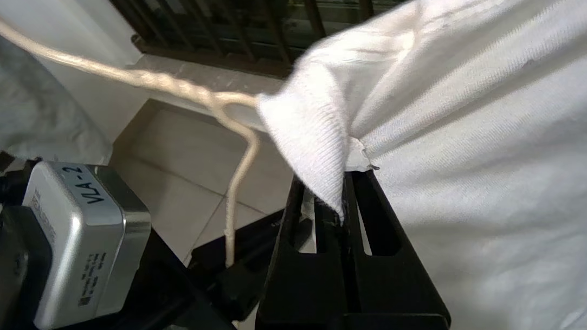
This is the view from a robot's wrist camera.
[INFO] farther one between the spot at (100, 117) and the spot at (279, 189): spot at (100, 117)
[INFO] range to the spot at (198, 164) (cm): 138
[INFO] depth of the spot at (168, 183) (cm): 138
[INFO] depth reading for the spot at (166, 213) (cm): 131
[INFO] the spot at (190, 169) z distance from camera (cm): 138
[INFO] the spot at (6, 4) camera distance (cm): 107
